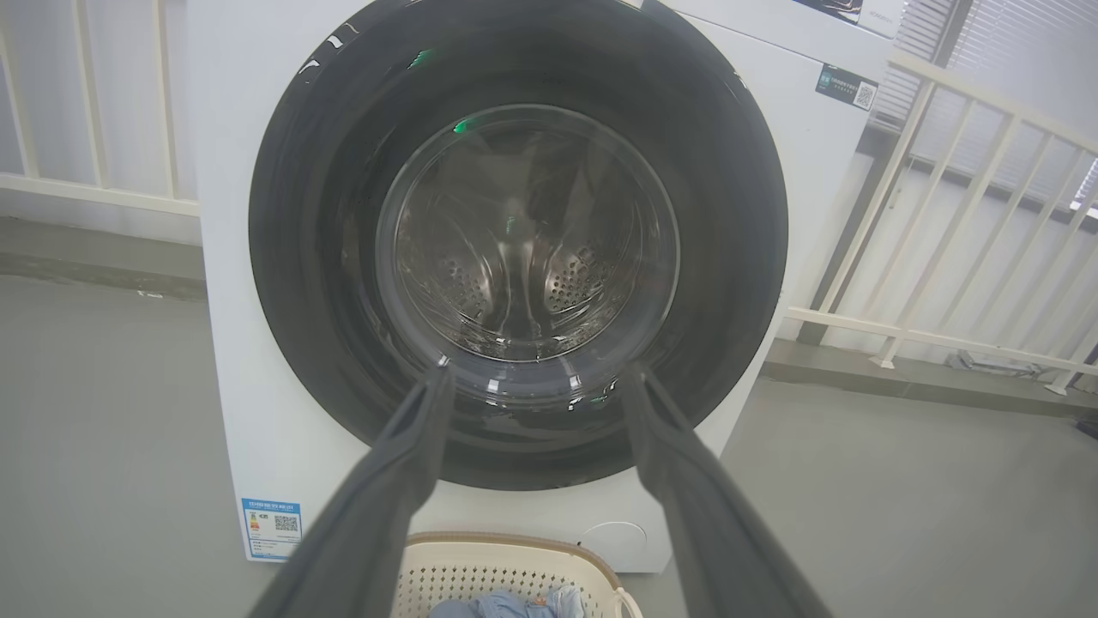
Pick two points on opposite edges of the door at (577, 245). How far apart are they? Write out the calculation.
Physical size ~ 47.8 cm
Opposite edges: (250, 245), (787, 245)
Size in pixels = 787 - 250 = 537 px
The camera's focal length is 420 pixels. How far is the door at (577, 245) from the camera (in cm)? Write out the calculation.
Depth = focal length * physical size / size in pixels = 420 * 47.8 / 537 = 37.4 cm
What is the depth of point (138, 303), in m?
1.129
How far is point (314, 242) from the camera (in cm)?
36.4
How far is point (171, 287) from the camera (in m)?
1.172
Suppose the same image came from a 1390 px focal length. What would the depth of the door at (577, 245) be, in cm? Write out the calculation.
Depth = focal length * physical size / size in pixels = 1390 * 47.8 / 537 = 123.7 cm
